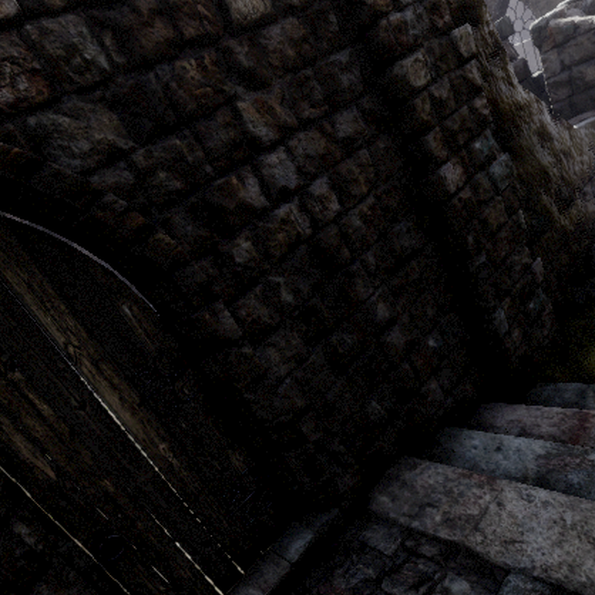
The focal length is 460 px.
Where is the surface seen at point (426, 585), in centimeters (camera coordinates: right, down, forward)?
(103, 229, 332)

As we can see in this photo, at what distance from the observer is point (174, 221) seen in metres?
3.49

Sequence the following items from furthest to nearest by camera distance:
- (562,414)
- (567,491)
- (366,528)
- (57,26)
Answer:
(562,414) → (366,528) → (567,491) → (57,26)

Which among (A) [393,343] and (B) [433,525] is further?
(A) [393,343]

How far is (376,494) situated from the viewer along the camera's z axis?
4.37m

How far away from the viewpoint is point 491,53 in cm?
598

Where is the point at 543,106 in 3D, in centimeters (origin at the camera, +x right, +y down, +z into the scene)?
(356, -271, 660)

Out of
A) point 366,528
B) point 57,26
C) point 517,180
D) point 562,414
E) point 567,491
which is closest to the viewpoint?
point 57,26

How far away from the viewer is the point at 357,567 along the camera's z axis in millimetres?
3786

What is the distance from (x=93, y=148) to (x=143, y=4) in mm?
1092

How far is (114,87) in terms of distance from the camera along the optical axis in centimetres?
330

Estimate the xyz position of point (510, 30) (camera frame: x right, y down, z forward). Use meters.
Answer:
(4.31, -5.28, 9.42)

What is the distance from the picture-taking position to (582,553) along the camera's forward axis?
2874mm

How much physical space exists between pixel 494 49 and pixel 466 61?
4.42 ft

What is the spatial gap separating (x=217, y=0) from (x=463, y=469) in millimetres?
4647

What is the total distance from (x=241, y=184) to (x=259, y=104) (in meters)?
0.70

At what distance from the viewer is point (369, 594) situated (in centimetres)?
350

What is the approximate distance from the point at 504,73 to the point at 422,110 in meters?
2.29

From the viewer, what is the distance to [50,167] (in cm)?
301

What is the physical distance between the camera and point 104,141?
3.24 m

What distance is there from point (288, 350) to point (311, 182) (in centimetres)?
153

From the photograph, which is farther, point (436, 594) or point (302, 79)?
point (302, 79)

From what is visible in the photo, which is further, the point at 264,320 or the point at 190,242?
the point at 264,320
